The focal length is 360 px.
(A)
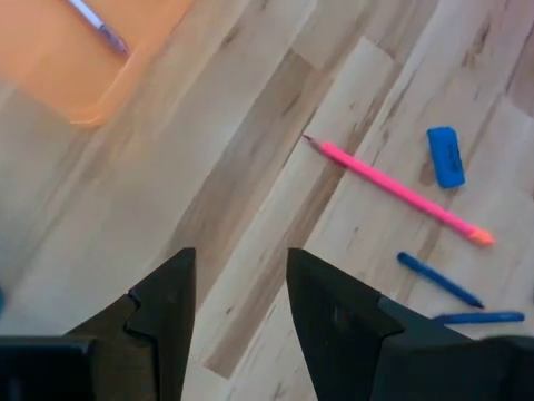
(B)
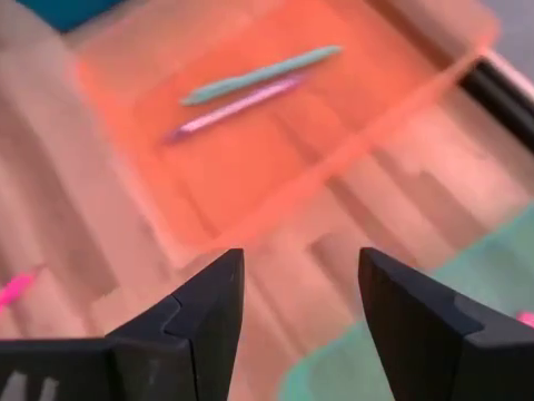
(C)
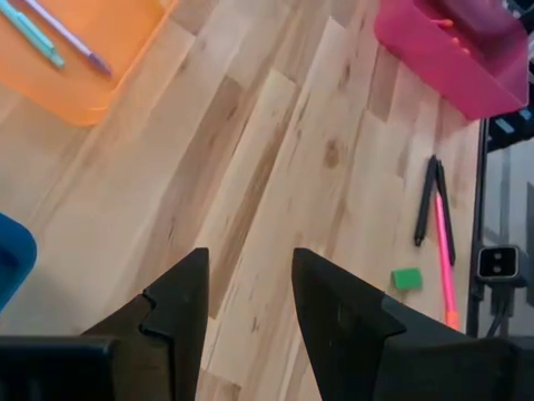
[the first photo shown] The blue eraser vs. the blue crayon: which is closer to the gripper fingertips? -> the blue crayon
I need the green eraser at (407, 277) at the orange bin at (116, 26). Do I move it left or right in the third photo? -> left
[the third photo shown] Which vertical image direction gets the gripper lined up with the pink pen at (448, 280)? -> down
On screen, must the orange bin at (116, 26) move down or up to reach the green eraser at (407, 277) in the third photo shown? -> down
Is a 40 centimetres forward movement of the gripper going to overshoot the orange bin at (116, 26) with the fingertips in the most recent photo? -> yes
